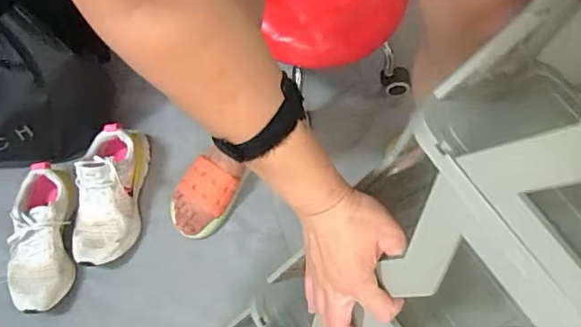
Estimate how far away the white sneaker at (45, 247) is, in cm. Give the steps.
Edges: (42, 162), (42, 312)
Physical size across the view ~ 24.8 cm
Apparent size = 312 - 162 = 150 px
Focal length ~ 520 px
Distance from the camera = focal length * physical size / apparent size = 520 * 24.8 / 150 = 86.0 cm
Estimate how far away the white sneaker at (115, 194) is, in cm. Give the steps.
Edges: (116, 123), (98, 266)
Physical size across the view ~ 24.8 cm
Apparent size = sqrt((116 - 98)**2 + (266 - 123)**2) = 144 px
Distance from the camera = focal length * physical size / apparent size = 520 * 24.8 / 144 = 89.6 cm
